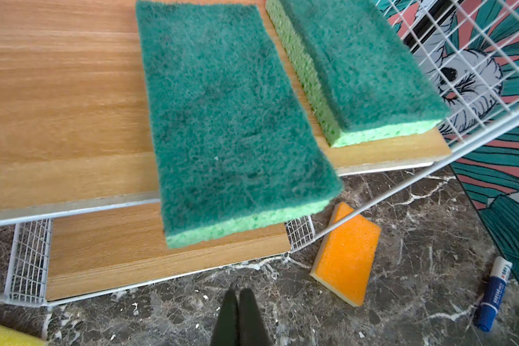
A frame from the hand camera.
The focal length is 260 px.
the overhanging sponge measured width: 67mm
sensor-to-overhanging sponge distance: 112mm
